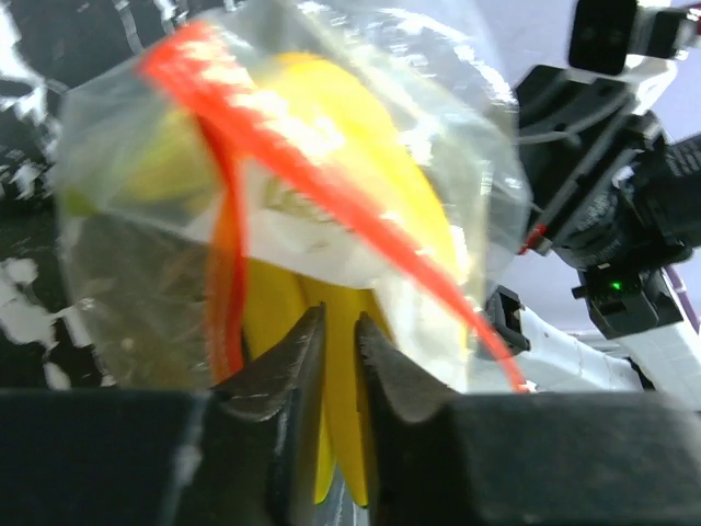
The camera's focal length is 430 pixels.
**Question:** For the log: distance between the spot at (30, 317) and the spot at (598, 320) (millimeters)?
**Answer:** 365 mm

**Question:** For the spot at (598, 320) and the spot at (46, 249), whose distance to the camera is larger?
**Answer:** the spot at (598, 320)

**Question:** Is it the case that the spot at (30, 317) lies farther from the camera than the spot at (606, 446)? (yes/no)
**Answer:** yes

**Question:** Looking at this photo, what's the depth of the spot at (125, 236) (millimeters)?
**Answer:** 134 mm

**Question:** How far is the spot at (79, 227) from where the picture was taken (millimeters)?
**Answer:** 130 mm

**Question:** what depth is the spot at (613, 274) at
Answer in millimeters.
**Answer:** 308 mm

